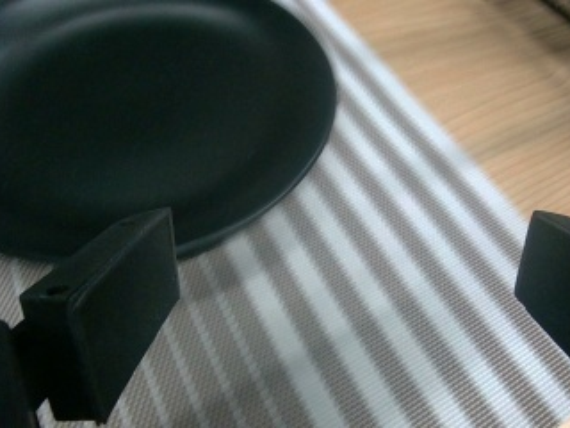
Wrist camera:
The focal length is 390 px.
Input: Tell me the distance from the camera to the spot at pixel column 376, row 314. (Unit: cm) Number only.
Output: 17.5
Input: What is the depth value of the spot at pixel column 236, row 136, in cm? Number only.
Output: 21.3
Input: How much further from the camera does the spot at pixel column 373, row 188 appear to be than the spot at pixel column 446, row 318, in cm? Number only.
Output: 3.6
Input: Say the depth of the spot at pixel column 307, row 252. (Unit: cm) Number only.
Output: 19.0
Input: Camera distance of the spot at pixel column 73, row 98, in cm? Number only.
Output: 22.4
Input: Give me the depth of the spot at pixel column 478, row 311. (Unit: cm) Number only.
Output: 17.6
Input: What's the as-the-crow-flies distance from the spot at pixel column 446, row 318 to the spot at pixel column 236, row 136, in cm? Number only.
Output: 14.1
